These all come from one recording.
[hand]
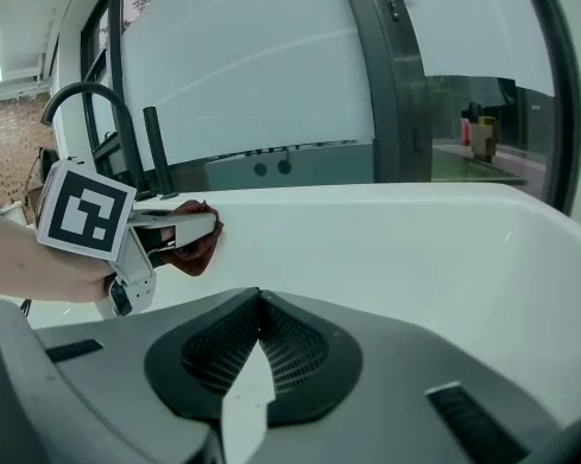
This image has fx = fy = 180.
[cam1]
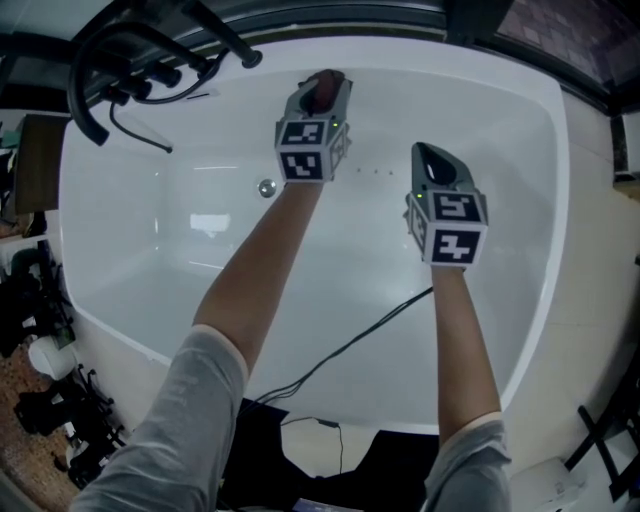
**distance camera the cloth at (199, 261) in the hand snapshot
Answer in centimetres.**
23 centimetres

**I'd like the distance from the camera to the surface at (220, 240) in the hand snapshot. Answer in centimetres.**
26 centimetres

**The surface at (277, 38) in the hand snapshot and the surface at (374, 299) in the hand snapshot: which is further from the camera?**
the surface at (277, 38) in the hand snapshot

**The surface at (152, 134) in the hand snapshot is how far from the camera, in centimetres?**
26 centimetres

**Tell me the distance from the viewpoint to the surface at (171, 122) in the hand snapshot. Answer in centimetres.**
77 centimetres

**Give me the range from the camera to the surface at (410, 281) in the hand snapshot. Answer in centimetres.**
19 centimetres

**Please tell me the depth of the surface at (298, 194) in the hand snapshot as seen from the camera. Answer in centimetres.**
23 centimetres

